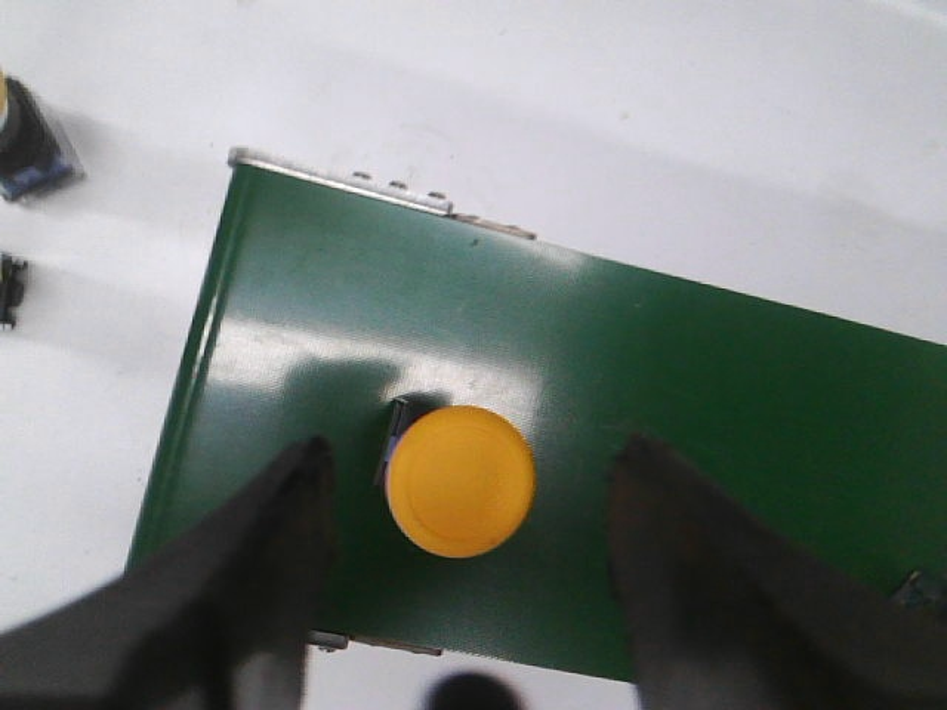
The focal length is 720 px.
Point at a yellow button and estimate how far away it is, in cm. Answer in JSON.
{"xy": [462, 472], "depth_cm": 18.4}
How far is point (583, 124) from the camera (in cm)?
34.3
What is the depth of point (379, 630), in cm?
24.7
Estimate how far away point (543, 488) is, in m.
0.259
